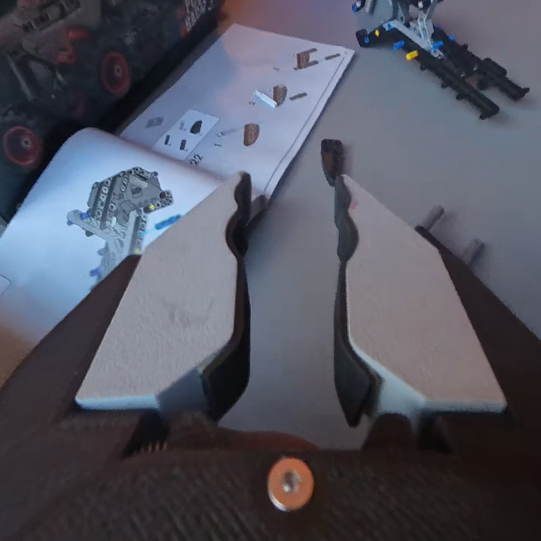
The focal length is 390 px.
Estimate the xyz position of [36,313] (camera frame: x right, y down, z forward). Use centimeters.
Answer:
(-12.5, 2.0, 22.3)

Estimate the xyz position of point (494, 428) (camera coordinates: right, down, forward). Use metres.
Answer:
(0.035, 0.024, 0.062)

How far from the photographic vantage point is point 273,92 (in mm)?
308

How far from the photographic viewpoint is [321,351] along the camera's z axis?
0.699 feet

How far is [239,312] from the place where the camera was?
0.267 ft

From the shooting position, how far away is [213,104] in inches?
11.91

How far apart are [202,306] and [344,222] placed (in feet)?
0.153

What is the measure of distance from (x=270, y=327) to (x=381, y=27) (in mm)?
282

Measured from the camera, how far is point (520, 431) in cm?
6.1

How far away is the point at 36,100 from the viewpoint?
8.76 inches

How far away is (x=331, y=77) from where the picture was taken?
314 millimetres

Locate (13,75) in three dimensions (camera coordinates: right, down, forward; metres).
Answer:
(-0.137, -0.106, 0.204)

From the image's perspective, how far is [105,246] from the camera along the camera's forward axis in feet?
0.742

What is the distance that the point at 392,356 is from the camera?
0.236 ft
